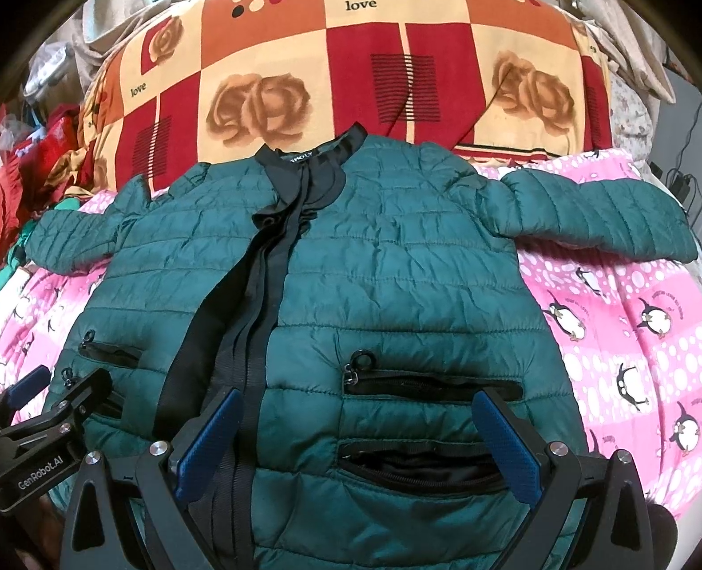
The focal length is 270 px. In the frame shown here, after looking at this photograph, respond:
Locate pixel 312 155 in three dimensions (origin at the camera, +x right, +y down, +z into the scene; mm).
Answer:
(-56, -193, 372)

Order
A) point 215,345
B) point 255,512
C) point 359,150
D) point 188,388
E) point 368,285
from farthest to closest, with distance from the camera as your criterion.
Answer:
point 359,150
point 368,285
point 215,345
point 188,388
point 255,512

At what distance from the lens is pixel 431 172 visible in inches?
12.72

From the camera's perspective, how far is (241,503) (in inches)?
3.91

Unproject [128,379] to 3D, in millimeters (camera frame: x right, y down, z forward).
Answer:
(-165, 64, 144)

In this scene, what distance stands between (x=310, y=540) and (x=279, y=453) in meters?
0.051

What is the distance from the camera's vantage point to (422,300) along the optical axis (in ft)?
0.605

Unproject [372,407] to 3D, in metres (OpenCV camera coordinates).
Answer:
(0.012, 0.066, 0.137)

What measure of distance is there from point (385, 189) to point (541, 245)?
0.670 feet

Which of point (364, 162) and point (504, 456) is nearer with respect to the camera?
point (504, 456)

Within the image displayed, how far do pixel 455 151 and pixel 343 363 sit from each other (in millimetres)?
396

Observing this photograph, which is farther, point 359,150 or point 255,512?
point 359,150

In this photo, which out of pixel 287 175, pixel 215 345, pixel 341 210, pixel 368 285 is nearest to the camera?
pixel 215 345

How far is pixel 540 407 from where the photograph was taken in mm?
126

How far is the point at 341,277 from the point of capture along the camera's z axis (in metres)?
0.203

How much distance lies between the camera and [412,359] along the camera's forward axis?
154 mm

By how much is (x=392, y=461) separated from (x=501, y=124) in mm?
508

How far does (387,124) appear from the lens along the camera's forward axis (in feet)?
1.260

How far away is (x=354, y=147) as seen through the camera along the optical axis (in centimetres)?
36.6

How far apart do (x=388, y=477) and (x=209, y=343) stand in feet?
0.441

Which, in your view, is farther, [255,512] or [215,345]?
[215,345]

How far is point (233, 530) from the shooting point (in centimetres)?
8.8

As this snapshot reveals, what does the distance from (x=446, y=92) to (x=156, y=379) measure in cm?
52.9
